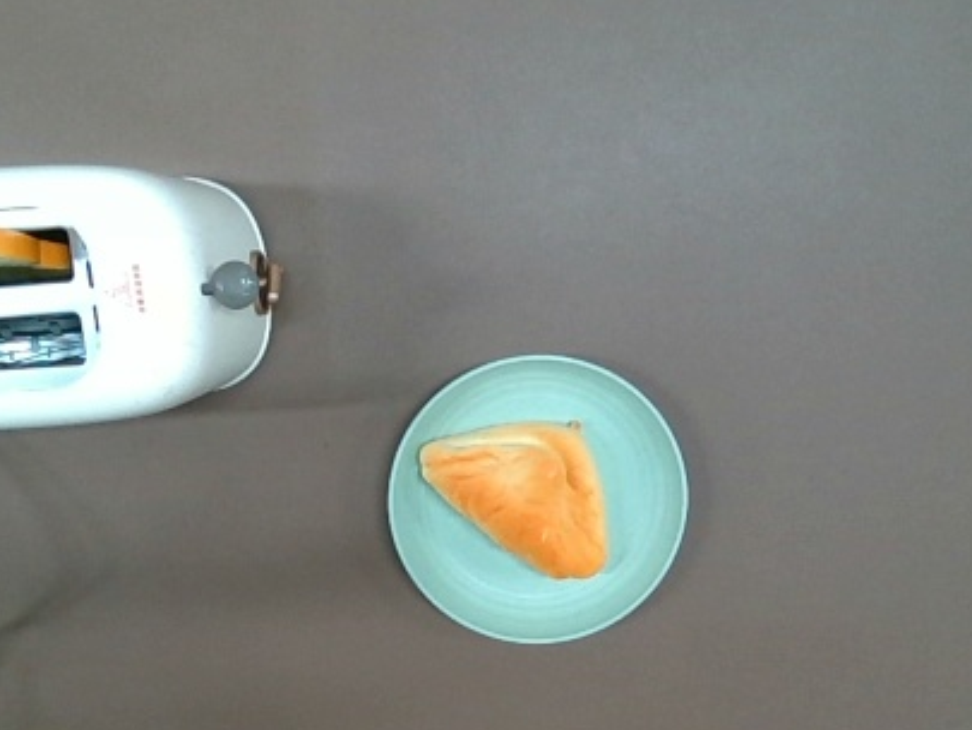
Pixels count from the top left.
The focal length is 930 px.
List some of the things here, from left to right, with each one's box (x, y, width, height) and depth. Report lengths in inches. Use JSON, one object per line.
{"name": "light green plate", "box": [389, 355, 300, 289], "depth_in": 25.5}
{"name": "bread slice", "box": [420, 423, 187, 156], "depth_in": 23.7}

